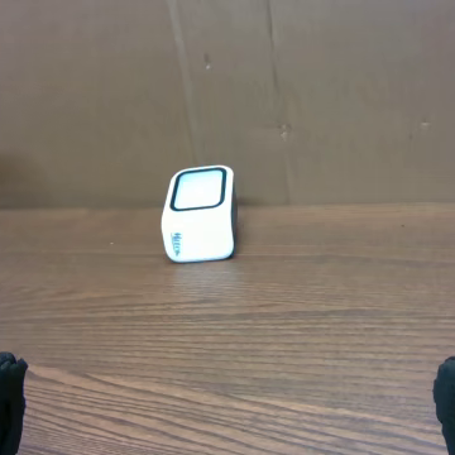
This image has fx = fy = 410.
### how wide the small white box-shaped plastic scanner is in centimetres?
9.2 centimetres

### Estimate how far from the lens the small white box-shaped plastic scanner is. (in centimetres)
51.8 centimetres

